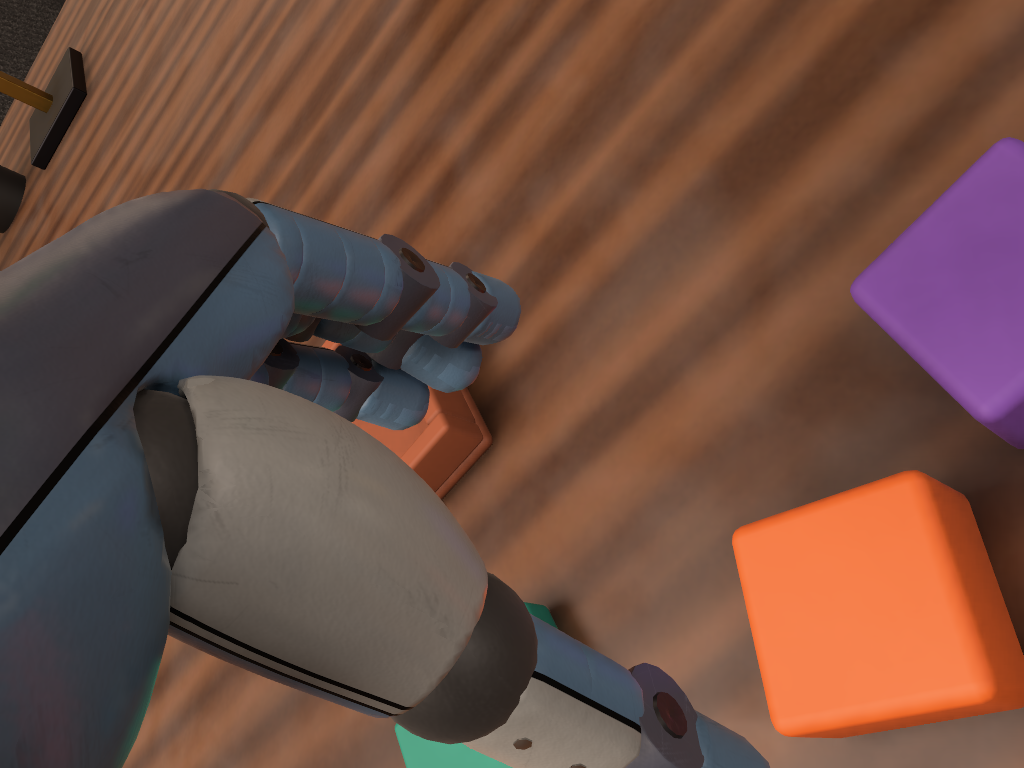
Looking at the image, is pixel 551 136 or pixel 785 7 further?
pixel 551 136

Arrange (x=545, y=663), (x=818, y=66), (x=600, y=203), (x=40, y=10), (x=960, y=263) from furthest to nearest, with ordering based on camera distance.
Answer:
(x=40, y=10) → (x=600, y=203) → (x=818, y=66) → (x=960, y=263) → (x=545, y=663)

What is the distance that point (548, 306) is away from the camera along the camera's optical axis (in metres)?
0.34

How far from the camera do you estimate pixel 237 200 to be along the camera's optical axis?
117mm

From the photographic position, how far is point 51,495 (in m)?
0.06

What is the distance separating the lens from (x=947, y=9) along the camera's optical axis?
10.12 inches

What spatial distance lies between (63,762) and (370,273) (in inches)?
3.52

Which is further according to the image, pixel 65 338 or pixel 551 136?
pixel 551 136

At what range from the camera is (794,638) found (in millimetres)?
204

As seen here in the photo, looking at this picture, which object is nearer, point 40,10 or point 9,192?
point 9,192

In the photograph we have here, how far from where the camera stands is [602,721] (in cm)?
10.1

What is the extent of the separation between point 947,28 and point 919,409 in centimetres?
11.3

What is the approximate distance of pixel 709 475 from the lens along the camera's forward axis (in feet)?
0.88

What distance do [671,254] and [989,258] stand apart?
0.12 meters

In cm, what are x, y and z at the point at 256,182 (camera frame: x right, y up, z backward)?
(-16.0, 12.6, -55.9)

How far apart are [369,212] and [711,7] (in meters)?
0.20

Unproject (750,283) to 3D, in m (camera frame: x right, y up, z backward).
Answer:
(0.074, 0.031, -0.278)

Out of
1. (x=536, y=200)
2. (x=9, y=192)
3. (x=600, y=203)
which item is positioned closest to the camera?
(x=600, y=203)

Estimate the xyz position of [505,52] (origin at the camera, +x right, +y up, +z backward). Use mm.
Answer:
(-3, 151, -407)

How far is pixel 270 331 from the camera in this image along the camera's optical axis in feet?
0.34

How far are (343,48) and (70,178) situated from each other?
1.550ft

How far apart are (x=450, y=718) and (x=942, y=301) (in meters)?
0.16

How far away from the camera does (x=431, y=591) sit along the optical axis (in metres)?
0.09
